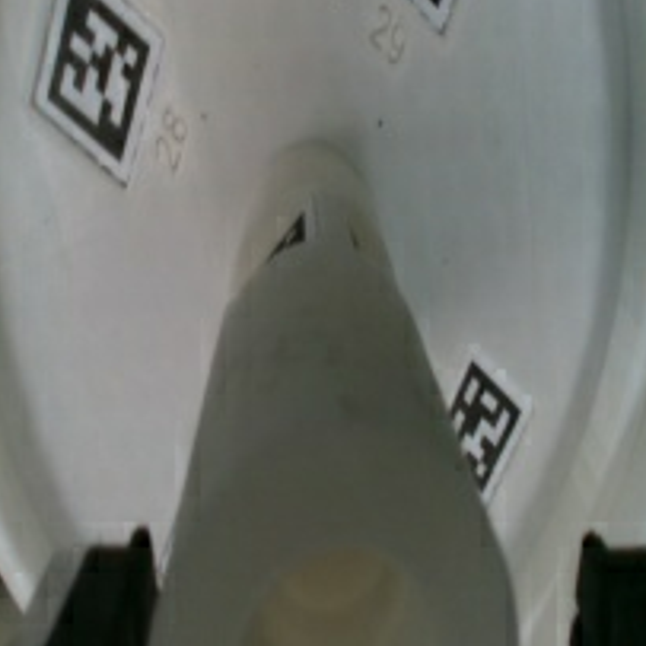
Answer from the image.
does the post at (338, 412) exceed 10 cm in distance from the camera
no
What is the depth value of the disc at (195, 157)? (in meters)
about 0.137 m
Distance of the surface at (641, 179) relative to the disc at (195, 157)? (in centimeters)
about 12.3 cm
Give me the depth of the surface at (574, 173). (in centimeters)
about 14.3 cm
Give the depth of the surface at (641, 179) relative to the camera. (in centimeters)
about 13.8 cm
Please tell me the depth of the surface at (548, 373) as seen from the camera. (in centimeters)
about 15.7 cm
